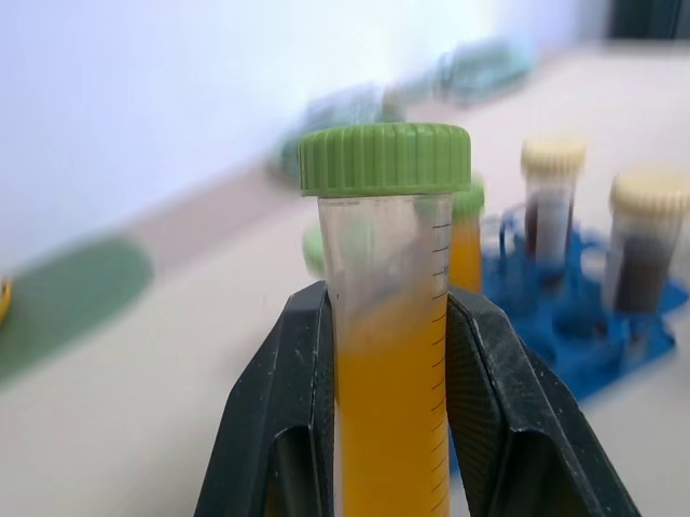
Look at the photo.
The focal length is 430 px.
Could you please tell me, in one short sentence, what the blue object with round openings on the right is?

It is a rack for holding tubes.

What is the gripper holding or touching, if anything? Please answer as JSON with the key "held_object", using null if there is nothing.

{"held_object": "clear tube with a green cap and orange-yellow contents"}

Depth estimate for the spot at [436, 485], please. (in centimeters)

9.4 cm.

The spot at [411, 215] from the spot at [564, 364], distance (centimeters)?

Looks like 17.9 cm.

Estimate, in the real 3D scene, the distance from the spot at [648, 266] to the green-capped yellow tube seen at [390, 354]. (in centimeters)

The distance is about 18.2 cm.

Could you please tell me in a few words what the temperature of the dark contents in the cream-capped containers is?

Can't tell from the photo.

Next: the spot at [648, 266] or the green-capped yellow tube seen at [390, 354], which is closer to the camera?

That would be the green-capped yellow tube seen at [390, 354].

